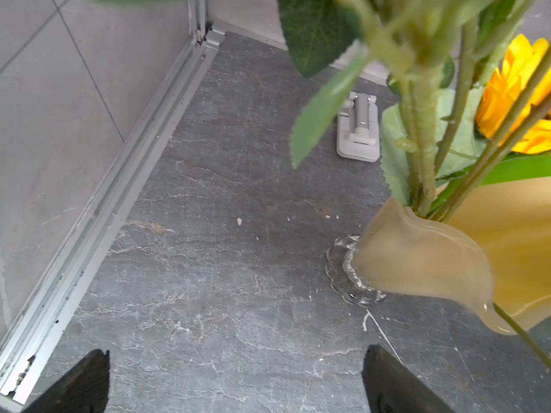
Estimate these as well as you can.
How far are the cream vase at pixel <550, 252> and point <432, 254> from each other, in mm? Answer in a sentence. The direct distance between the cream vase at pixel <550, 252> and point <432, 254> works out to 88 millimetres.
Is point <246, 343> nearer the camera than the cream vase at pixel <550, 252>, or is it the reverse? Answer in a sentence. Of the cream vase at pixel <550, 252> and point <246, 343>, the one nearer the lens is the cream vase at pixel <550, 252>.
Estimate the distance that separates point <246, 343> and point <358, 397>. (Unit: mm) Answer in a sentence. Between point <246, 343> and point <358, 397>, the distance is 144 millimetres.
